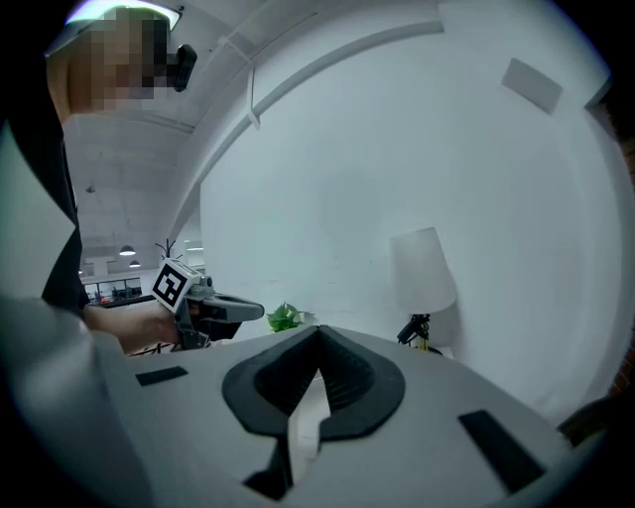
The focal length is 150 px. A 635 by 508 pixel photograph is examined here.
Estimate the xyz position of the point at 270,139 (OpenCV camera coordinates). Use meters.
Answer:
(-0.277, -0.642, 0.714)

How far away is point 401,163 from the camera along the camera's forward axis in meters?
0.415

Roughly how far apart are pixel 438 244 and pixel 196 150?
243.2 cm

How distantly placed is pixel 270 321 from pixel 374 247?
20.13 inches

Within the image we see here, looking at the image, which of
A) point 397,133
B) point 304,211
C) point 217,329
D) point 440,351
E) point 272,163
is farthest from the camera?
point 272,163

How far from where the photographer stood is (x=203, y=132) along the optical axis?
1257 millimetres

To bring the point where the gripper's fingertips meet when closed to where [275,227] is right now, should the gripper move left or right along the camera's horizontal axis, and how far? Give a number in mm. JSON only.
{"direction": "left", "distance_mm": 207}

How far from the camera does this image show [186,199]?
1509mm

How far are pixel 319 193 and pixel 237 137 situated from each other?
3.164 feet

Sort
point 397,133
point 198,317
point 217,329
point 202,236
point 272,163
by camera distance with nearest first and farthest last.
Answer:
point 198,317, point 217,329, point 397,133, point 272,163, point 202,236

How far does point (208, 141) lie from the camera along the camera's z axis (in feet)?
3.686

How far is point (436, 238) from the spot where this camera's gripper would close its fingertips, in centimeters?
32.9

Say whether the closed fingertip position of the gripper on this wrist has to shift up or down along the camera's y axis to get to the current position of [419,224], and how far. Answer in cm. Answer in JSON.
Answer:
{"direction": "up", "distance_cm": 13.7}

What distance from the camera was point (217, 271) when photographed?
1.103 m

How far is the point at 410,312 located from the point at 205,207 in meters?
1.676

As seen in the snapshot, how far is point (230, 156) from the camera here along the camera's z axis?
0.946m

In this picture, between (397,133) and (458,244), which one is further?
(397,133)

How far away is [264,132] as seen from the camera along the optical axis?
740mm

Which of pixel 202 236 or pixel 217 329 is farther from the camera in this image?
pixel 202 236

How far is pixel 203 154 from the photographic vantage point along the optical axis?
117.1 cm

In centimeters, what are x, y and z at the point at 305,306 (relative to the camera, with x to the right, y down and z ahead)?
(-6.2, 24.4, 64.7)

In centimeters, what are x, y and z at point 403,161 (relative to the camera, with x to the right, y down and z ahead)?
(27.8, -29.9, 41.1)

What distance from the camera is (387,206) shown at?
0.453 metres

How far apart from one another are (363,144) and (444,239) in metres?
0.428

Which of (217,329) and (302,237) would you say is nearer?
(217,329)

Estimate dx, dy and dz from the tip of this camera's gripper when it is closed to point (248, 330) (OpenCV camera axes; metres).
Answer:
(-0.496, 0.512, 0.833)

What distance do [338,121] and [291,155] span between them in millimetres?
267
